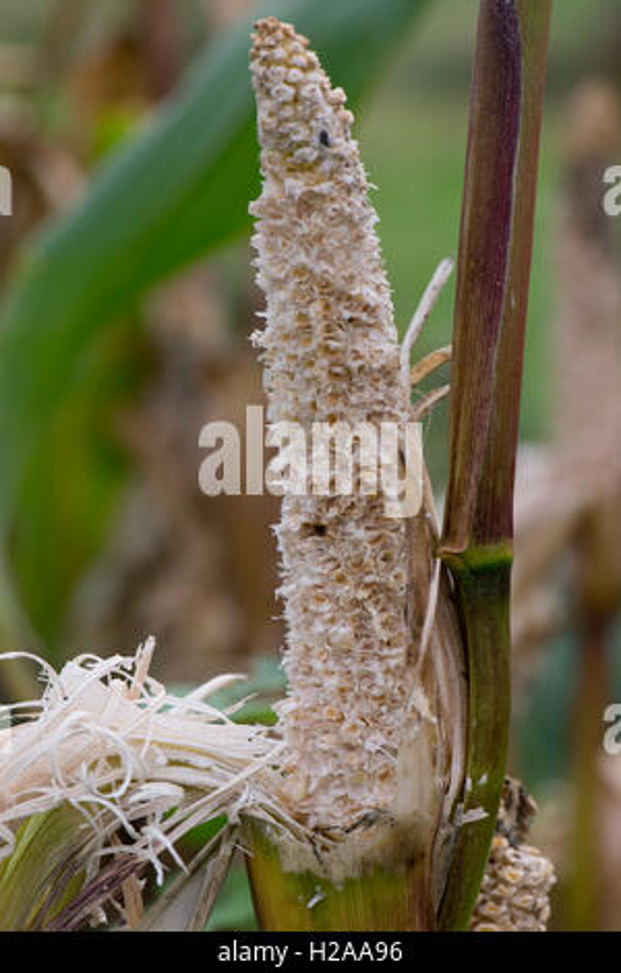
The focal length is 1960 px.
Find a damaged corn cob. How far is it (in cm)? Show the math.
Location: (344, 541)
Edge pixels: (288, 25), (394, 920)
Size in the image = √((394 − 288)² + (920 − 25)²) = 901 px
Physical size ≈ 18.5 cm
Depth = focal length × physical size / size in the image = 1960 × 18.5 / 901 = 40.2 cm
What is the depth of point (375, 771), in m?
0.409
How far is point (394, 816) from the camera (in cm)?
40.6
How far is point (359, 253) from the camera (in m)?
0.393
